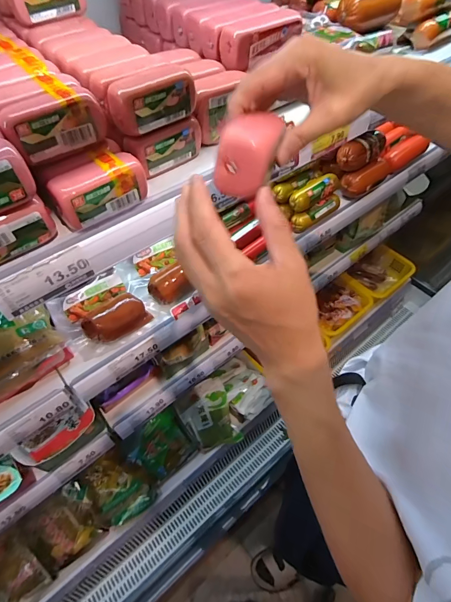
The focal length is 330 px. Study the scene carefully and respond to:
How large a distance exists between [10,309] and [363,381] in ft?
1.436

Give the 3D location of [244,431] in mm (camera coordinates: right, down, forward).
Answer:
(56, 384, 971)

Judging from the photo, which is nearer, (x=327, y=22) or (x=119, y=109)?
(x=119, y=109)

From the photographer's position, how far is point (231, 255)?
229 millimetres

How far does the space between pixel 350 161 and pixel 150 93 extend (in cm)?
51.0

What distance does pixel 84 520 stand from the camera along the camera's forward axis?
32.65 inches

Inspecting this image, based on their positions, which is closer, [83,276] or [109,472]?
[83,276]

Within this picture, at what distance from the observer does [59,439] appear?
0.654 meters

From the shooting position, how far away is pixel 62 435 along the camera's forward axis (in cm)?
65.8

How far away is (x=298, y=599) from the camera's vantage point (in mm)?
1044

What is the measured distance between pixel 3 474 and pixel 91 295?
1.207 ft

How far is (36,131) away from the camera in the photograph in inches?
12.76

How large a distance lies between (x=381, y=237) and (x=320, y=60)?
91.0cm

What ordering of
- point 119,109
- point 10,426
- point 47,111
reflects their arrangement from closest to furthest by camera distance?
point 47,111
point 119,109
point 10,426

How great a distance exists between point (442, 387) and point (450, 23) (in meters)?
0.817

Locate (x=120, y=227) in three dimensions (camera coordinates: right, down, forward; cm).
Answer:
(-12.4, -8.7, 38.7)

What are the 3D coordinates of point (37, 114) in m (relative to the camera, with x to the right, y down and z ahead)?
(-0.182, -0.180, 0.318)

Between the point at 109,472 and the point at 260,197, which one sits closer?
the point at 260,197

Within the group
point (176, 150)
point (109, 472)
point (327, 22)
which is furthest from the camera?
point (109, 472)

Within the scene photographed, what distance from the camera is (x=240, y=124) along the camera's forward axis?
0.896 feet

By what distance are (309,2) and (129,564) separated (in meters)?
1.364

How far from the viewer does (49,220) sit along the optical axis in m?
0.342

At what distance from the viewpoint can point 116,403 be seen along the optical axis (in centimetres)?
73.7
